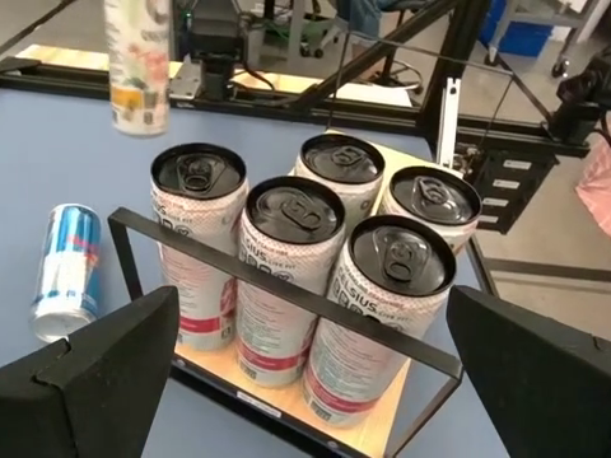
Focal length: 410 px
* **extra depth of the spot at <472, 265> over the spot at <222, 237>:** 273 millimeters
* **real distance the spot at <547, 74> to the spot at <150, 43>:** 4031 millimeters
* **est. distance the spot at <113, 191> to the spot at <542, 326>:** 520 millimeters
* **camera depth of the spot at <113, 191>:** 508 millimeters
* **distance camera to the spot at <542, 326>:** 82 millimeters
